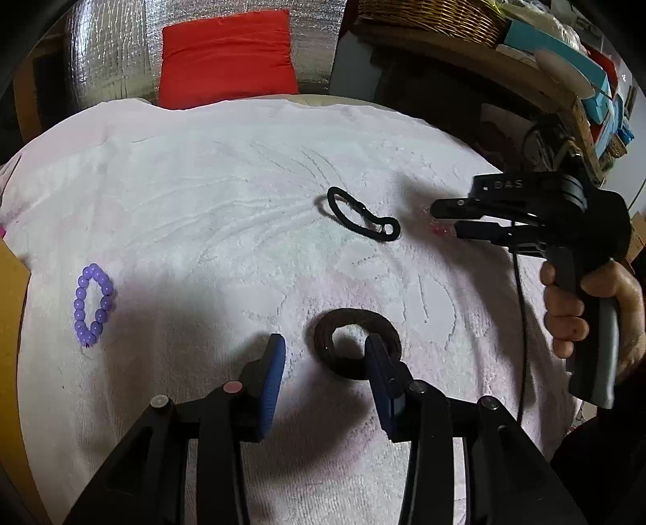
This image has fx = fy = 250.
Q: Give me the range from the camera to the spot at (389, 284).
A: 164 mm
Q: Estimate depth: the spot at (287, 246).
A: 168 mm
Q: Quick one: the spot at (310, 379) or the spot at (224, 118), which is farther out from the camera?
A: The spot at (224, 118)
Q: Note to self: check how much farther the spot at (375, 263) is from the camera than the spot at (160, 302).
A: 41 mm
